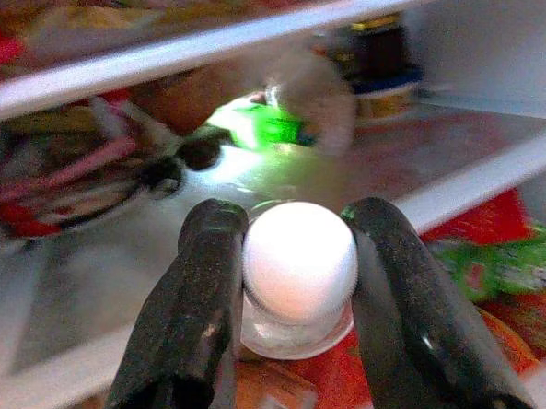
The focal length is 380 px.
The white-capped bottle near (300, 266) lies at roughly 81 millimeters from the camera.
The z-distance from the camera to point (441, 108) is 470 millimeters.
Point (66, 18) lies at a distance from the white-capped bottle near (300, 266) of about 123 millimeters.
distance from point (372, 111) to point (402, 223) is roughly 439 millimeters
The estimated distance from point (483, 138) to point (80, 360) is 384 millimeters.
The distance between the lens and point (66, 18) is 130 millimeters.
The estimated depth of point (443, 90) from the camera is 490 millimeters.
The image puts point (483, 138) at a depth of 363 millimeters.
